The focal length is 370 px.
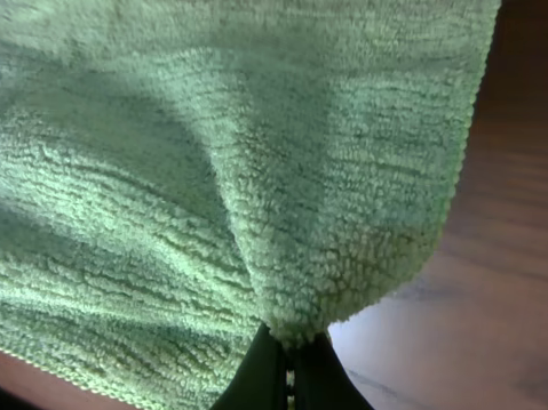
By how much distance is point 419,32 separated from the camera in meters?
0.115

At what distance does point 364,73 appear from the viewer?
0.119 metres

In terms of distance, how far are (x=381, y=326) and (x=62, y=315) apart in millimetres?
132

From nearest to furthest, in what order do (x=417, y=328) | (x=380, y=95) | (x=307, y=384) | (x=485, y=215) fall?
(x=307, y=384), (x=380, y=95), (x=485, y=215), (x=417, y=328)

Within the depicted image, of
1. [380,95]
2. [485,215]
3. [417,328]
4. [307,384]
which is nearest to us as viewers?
[307,384]

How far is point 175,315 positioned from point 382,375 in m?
0.109

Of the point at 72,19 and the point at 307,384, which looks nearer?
the point at 307,384

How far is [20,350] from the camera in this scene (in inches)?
5.48

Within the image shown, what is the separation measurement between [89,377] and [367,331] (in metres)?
0.116

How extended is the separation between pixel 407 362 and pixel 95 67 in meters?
0.195

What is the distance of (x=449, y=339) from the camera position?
0.159 meters

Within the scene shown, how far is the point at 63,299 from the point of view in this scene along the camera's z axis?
0.138 meters

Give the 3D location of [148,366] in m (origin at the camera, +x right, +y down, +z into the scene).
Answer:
(-0.041, 0.053, 0.122)

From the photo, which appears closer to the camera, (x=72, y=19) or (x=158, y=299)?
(x=158, y=299)

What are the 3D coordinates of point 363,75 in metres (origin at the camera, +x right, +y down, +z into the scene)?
(0.029, -0.042, 0.119)

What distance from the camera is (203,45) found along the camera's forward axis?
144 mm

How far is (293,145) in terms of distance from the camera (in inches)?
4.67

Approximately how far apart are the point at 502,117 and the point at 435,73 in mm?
38

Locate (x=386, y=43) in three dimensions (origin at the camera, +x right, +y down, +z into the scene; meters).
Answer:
(0.036, -0.052, 0.118)

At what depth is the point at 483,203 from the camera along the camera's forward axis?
139mm

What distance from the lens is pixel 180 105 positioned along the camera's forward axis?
14.5cm

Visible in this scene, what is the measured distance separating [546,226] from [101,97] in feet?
0.609

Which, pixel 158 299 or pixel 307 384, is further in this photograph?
pixel 158 299
